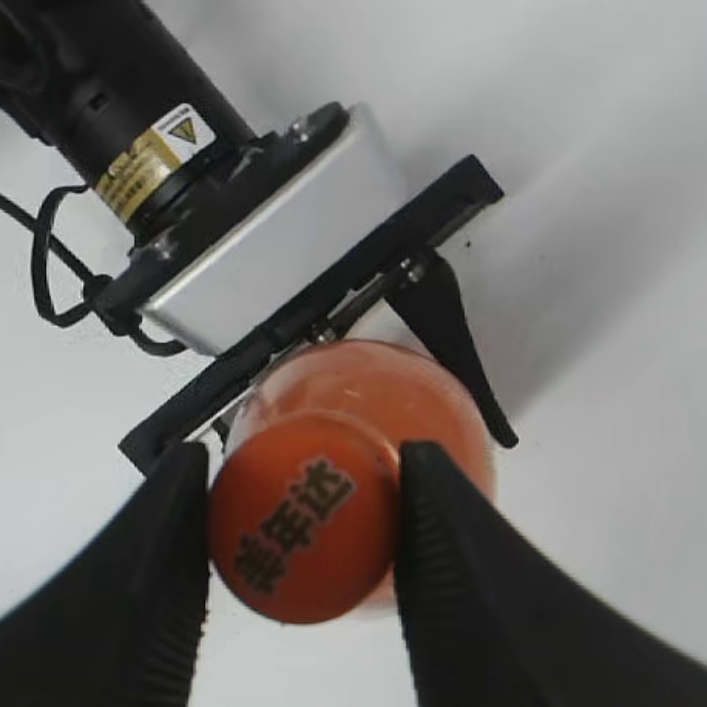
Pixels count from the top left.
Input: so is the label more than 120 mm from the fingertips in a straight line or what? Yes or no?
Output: Yes
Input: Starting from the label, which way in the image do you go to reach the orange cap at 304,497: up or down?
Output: Down
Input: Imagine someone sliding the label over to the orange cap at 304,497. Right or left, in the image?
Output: Right
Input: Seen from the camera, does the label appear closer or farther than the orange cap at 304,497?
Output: Farther
